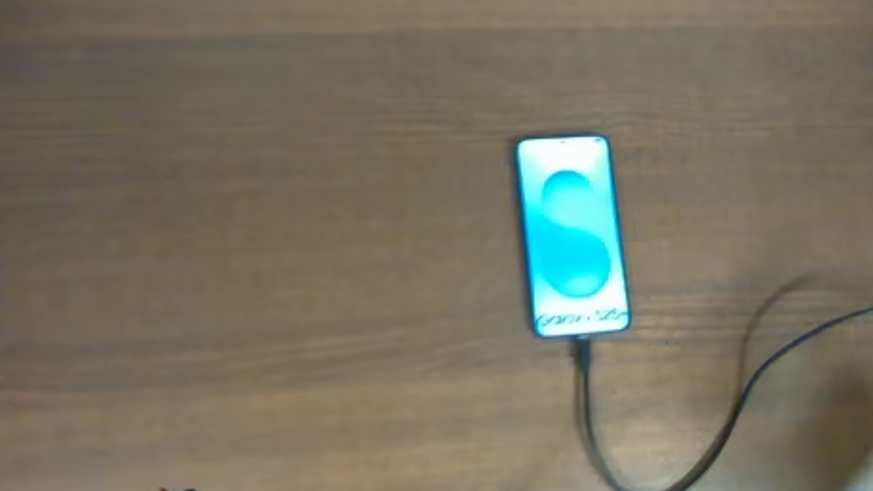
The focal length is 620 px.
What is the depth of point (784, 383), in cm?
49.5
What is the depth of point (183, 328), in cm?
44.3
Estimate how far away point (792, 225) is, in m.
0.516
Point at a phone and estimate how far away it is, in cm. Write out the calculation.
Location: (563, 164)
Endpoints: (563, 138), (583, 333)
Size in the image = √((583 − 563)² + (333 − 138)²) = 196 px
True size ≈ 15.6 cm
Depth = focal length × true size / size in the image = 620 × 15.6 / 196 = 49.3 cm
